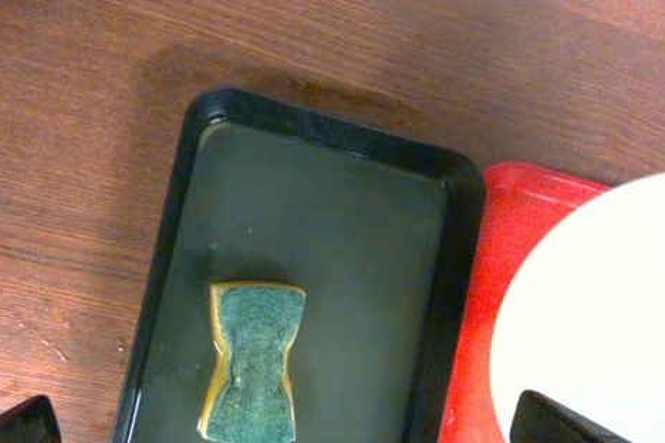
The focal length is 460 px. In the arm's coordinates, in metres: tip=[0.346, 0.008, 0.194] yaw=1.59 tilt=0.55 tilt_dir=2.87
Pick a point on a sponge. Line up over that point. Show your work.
Sponge: at (256, 307)
Where the gripper would land: (233, 333)
Gap right in the picture ≈ 0.012 m
Gap up in the picture ≈ 0.015 m
Picture right, in the arm's axes = (cos(yaw), sin(yaw)) = (cos(1.59), sin(1.59)) = (-0.019, 1.000)
Picture up, in the arm's axes = (-sin(yaw), cos(yaw)) = (-1.000, -0.019)
Move = gap right × picture right + gap up × picture up = 0.012 × (-0.019, 1.000) + 0.015 × (-1.000, -0.019) = (-0.015, 0.012) m
New position = tip + move = (0.346, 0.008) + (-0.015, 0.012) = (0.331, 0.020) m
Distance to move = √((-0.015)² + 0.012²) = 0.019 m
Lined up before the move (within 0.02 m)? 0.019 < 0.02, so yes
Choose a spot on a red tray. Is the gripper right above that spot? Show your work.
Red tray: at (534, 193)
Where the gripper would land: (233, 333)
Gap right in the picture ≈ 0.220 m
Gap up in the picture ≈ 0.097 m
Picture right, in the arm's axes = (cos(yaw), sin(yaw)) = (cos(1.59), sin(1.59)) = (-0.019, 1.000)
Picture up, in the arm's axes = (-sin(yaw), cos(yaw)) = (-1.000, -0.019)
Move = gap right × picture right + gap up × picture up = 0.220 × (-0.019, 1.000) + 0.097 × (-1.000, -0.019) = (-0.101, 0.218) m
New position = tip + move = (0.346, 0.008) + (-0.101, 0.218) = (0.245, 0.226) m
Distance to move = √((-0.101)² + 0.218²) = 0.240 m
Lined up (within 0.02 m)? 0.240 ≥ 0.02, so no
